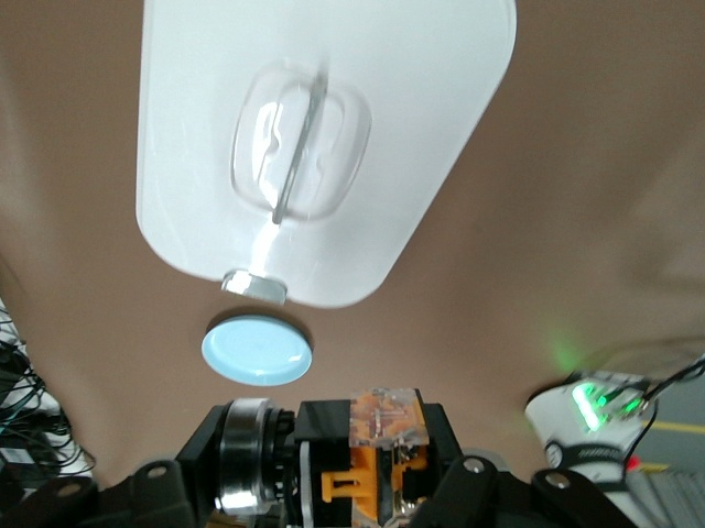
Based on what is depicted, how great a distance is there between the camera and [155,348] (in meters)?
0.76

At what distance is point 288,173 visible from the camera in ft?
1.14

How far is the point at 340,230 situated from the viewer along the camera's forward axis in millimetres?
390

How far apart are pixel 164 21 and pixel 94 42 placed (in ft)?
0.70

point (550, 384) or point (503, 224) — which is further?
point (550, 384)

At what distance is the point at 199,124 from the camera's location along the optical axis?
32.2 centimetres

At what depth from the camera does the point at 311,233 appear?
0.39 metres

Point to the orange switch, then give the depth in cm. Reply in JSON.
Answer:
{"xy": [366, 482], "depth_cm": 11.9}

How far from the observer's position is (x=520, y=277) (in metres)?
0.64

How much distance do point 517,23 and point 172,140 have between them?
1.118ft

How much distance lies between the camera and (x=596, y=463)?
0.71 meters

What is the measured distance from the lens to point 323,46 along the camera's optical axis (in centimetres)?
28.3

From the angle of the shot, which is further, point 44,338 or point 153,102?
point 44,338

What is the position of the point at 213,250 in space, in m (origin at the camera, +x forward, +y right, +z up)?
(0.404, -0.134, 0.015)

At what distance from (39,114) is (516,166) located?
551 millimetres

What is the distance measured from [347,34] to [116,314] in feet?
2.02

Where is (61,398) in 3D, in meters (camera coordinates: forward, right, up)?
(0.874, -0.608, -0.276)

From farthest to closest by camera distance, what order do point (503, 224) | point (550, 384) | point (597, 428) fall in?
point (550, 384), point (597, 428), point (503, 224)
